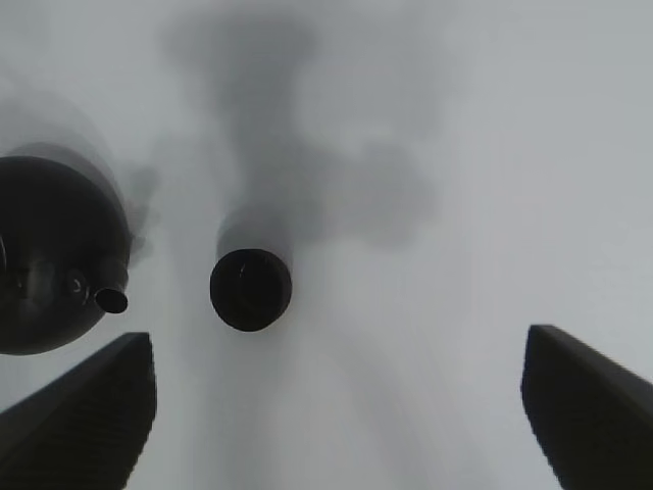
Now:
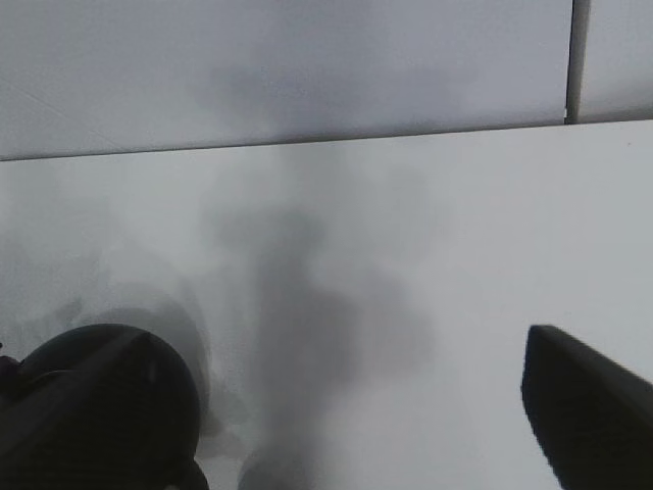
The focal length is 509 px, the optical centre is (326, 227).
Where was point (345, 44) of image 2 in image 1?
out of view
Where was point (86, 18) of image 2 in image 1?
out of view
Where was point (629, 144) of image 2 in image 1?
out of view
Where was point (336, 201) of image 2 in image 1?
out of view
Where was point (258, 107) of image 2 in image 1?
out of view
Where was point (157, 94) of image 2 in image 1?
out of view
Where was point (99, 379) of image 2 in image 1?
on the gripper
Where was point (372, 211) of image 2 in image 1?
out of view
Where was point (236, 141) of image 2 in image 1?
out of view
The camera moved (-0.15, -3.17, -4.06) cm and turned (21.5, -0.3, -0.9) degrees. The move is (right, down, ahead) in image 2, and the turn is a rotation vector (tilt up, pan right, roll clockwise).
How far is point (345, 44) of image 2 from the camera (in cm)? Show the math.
Same point in image 1: out of view, so can't triangulate
Depth by eye ≈ 41.8 cm
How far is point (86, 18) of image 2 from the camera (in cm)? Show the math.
Same point in image 1: out of view, so can't triangulate
Depth by eye ≈ 41.5 cm
